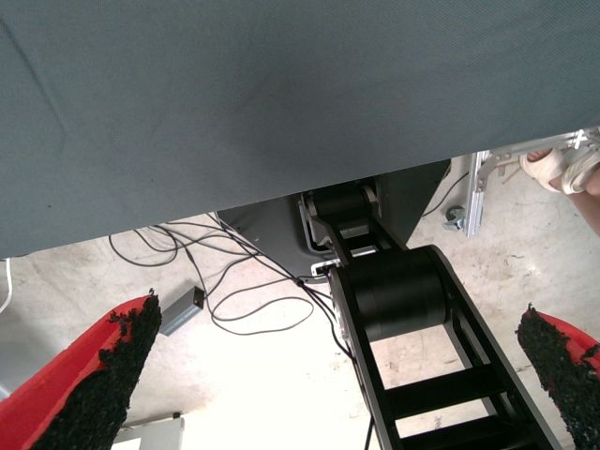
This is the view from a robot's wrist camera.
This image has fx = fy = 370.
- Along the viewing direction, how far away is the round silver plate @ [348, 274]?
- I can't answer that: there isn't a round silver plate in the photo.
